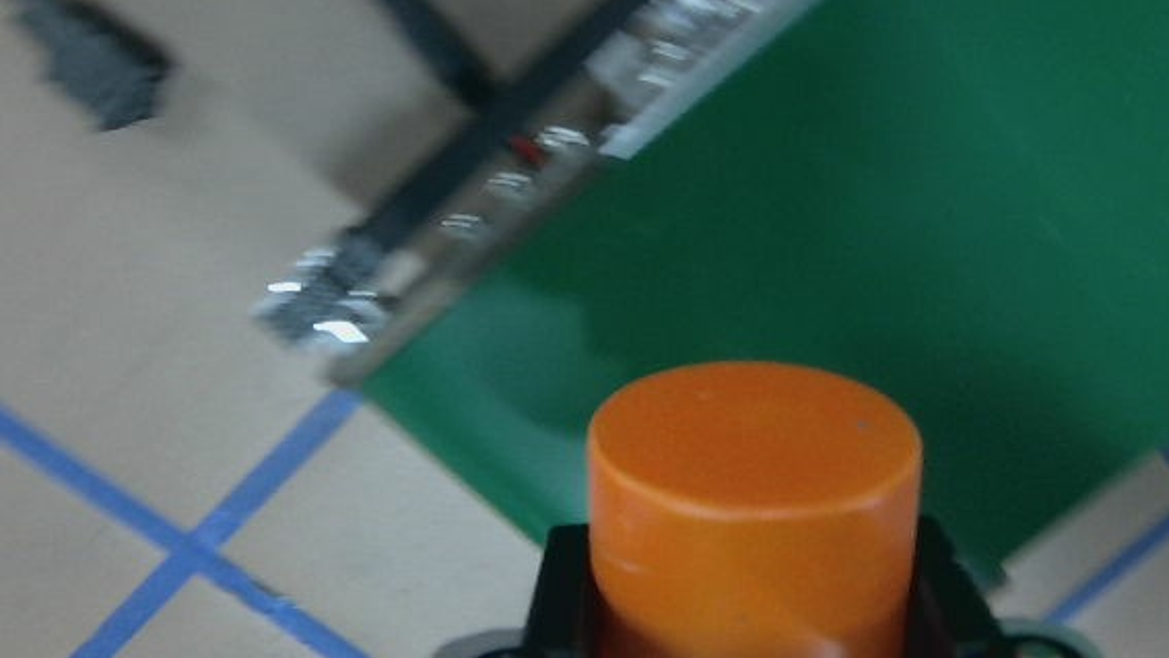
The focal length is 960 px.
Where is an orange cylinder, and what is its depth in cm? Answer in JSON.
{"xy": [757, 485], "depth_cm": 12.4}
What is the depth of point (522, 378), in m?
0.214
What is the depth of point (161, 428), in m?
0.285
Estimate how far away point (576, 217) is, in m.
0.204
